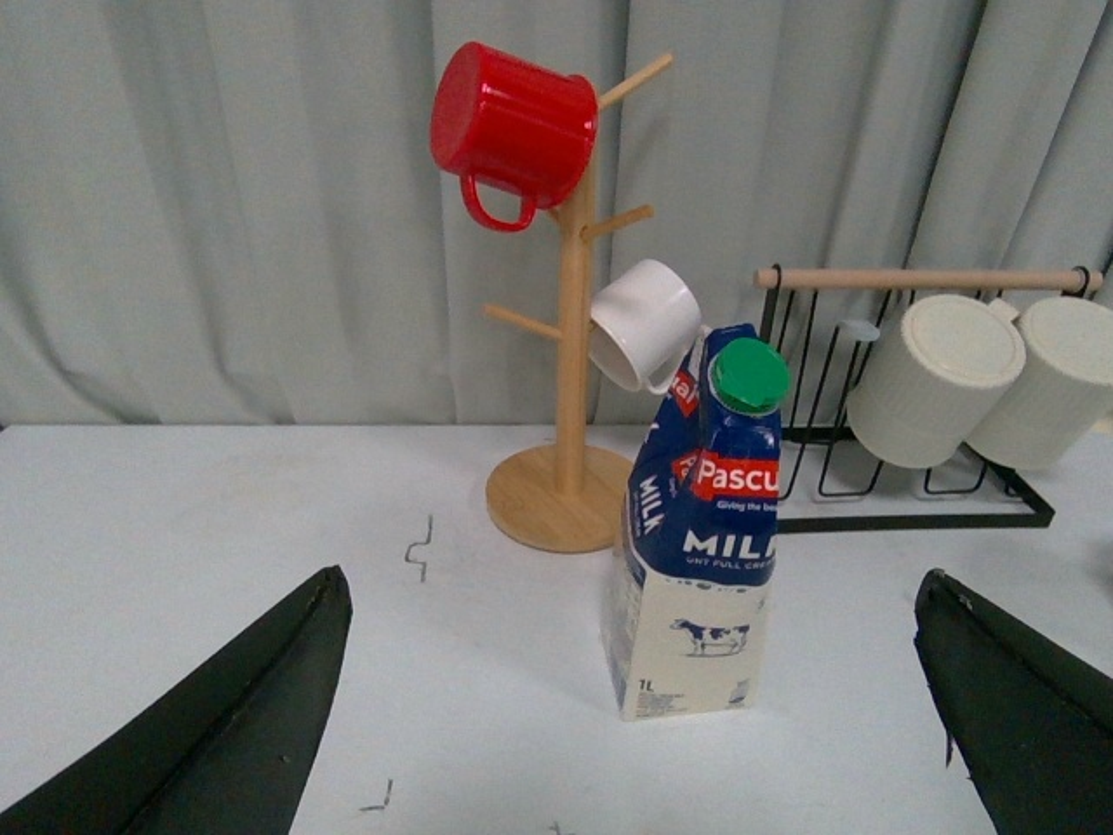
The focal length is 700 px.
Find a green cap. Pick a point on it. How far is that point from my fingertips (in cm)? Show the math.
Where the fingertips would meet: at (616, 574), depth ≈ 10.2 cm
Green cap: at (752, 381), depth ≈ 27.5 cm
Ahead = object depth - fingertip depth = 27.5 - 10.2 = 17.3 cm
Right of the fingertips ≈ 6.9 cm
Down from the fingertips ≈ -4.0 cm
Straight-line distance = √(ahead² + right² + down²) = √(17.3² + 6.9² + (-4.0)²) = 19.0 cm
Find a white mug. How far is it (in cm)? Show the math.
Pixel: (647, 320)
Edge pixels: (612, 378), (672, 269)
Size in the image = √((672 - 612)² + (378 - 269)²) = 124 px
Physical size ≈ 8.4 cm
Distance from the camera = focal length · physical size / size in the image = 700 · 8.4 / 124 = 47.4 cm
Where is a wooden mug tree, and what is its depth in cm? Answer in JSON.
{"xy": [553, 494], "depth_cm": 52.0}
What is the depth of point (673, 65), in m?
0.44
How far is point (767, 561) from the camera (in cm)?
30.3
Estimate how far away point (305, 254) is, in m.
0.51
